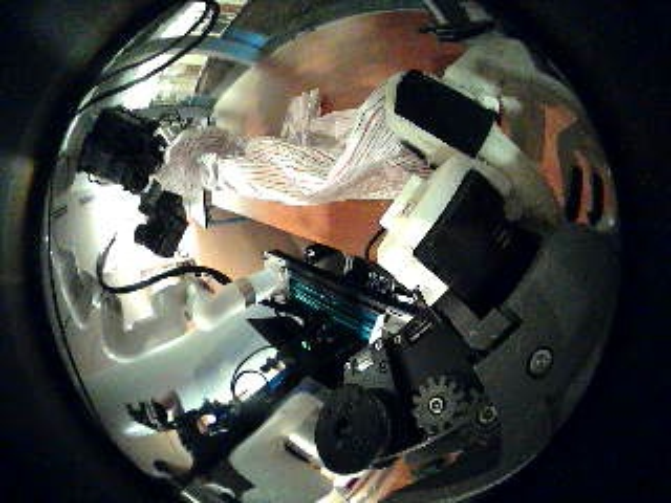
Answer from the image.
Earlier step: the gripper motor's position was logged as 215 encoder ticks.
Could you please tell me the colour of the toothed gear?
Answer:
Dark grey or black.
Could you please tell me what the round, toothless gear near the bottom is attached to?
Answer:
The gear actually has teeth.
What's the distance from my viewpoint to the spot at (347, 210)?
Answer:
About 295 mm
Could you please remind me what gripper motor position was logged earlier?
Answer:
The gripper motor's position was logged as 215 encoder ticks.
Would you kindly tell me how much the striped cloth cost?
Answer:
I'm sorry, but the cloth's price can't be told from a photo.
